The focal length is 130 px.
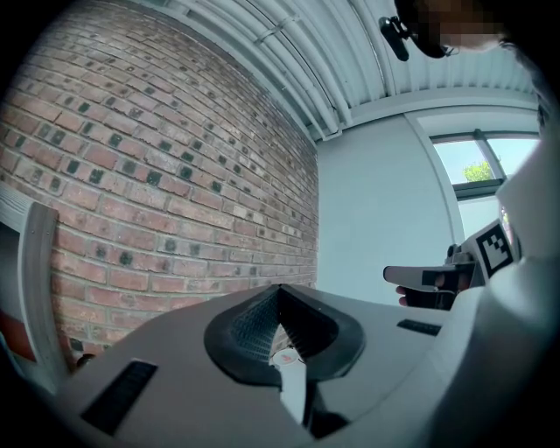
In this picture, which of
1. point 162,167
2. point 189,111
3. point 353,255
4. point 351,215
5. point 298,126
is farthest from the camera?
point 298,126

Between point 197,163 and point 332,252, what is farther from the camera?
point 332,252

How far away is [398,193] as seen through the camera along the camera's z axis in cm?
80.8

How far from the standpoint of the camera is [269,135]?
724mm

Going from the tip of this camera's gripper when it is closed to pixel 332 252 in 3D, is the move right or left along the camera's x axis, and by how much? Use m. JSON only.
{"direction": "right", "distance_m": 0.423}

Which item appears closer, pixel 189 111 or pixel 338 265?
pixel 189 111

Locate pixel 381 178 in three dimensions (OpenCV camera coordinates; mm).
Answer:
(847, -363, 918)

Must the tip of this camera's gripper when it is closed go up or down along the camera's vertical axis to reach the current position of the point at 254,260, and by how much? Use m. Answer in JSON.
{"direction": "down", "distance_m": 0.112}

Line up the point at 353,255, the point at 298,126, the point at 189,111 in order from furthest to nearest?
the point at 298,126, the point at 353,255, the point at 189,111

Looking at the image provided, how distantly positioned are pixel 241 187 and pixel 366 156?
1.19 metres

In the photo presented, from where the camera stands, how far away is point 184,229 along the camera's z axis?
0.35m

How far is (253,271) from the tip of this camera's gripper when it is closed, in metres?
0.48

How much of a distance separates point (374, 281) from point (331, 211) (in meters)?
0.66

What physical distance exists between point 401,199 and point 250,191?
1.07 meters

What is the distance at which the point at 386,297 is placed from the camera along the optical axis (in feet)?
2.28

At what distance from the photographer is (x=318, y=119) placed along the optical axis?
119.8 cm

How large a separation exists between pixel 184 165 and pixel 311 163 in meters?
1.10

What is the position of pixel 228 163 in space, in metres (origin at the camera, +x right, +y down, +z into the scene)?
(-0.207, -0.242, 0.496)

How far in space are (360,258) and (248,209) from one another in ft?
2.86

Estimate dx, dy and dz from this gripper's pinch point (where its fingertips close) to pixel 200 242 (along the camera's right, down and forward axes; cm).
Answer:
(-26.3, 1.3, 28.1)

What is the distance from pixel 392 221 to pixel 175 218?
1233 millimetres

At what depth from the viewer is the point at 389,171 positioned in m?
0.88

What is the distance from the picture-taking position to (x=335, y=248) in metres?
1.02

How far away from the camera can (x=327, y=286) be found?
972 millimetres

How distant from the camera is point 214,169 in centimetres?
44.6

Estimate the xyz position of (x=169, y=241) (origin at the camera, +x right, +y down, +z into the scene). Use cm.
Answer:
(-31.7, 5.7, 31.5)

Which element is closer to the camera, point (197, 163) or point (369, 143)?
point (197, 163)
